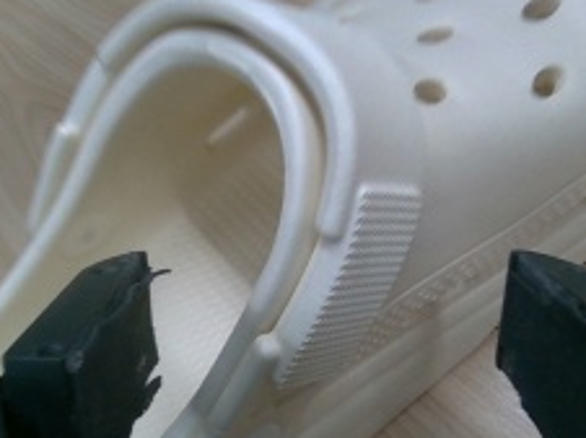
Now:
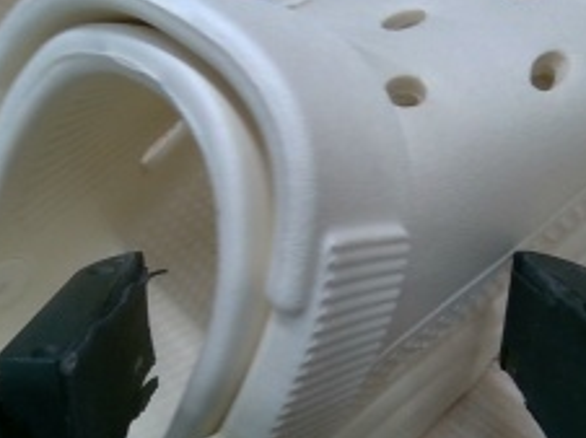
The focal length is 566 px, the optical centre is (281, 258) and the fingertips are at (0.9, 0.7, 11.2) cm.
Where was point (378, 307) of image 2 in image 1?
[395, 247]
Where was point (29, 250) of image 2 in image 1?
[113, 207]
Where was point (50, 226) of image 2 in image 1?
[129, 189]
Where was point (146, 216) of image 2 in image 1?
[207, 187]
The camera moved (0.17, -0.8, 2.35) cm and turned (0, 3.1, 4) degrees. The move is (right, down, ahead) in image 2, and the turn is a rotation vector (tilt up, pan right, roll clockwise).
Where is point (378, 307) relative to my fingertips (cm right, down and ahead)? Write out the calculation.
Same point in image 1: (395, 247)
Lens distortion: small
With the camera's turn undone = (395, 247) rotated by (0, -3.1, -4) degrees = (362, 240)
Shift in y = 240 - 307 = -67 px
Pixels from centre = 240 - 258 = -18 px
Depth = (focal length * move down - pixels from centre * move ahead) / shift = (566 * (-0.8) - (-18) * 2.35) / (-67) = (-452.8 - (-42.3)) / (-67) = -410.5 / (-67) = 6.1 cm
Right of the camera = (x - centre x) * depth / focal length = (378 - 281) * 6.1 / 566 = 1.0 cm
Down from the camera = (y - centre y) * depth / focal length = (307 - 258) * 6.1 / 566 = 0.5 cm
Offset = (right, down, depth) - fingertips = (1.0, 0.5, 6.1) - (0.9, 0.7, 11.2) = (0.1, -0.2, -5.1) cm
Would the fingertips close on that exact spot? maybe
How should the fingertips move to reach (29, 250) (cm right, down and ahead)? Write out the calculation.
Same point in image 1: (113, 207)
Lens distortion: small
With the camera's turn undone = (113, 207) rotated by (0, -3.1, -4) degrees = (76, 219)
Shift in x = 76 - 29 = 47 px
Pixels from centre = 76 - 281 = -205 px
Depth = (focal length * move right - pixels from centre * move ahead) / shift = (566 * 0.17 - (-205) * 2.35) / 47 = (96.22 - (-481.75)) / 47 = 577.97 / 47 = 12.3 cm
Right of the camera = (x - centre x) * depth / focal length = (29 - 281) * 12.3 / 566 = -5.5 cm
Down from the camera = (y - centre y) * depth / focal length = (250 - 258) * 12.3 / 566 = -0.2 cm
Offset = (right, down, depth) - fingertips = (-5.5, -0.2, 12.3) - (0.9, 0.7, 11.2) = (-6.4, -0.9, 1.1) cm
Would the fingertips close on that exact spot? no
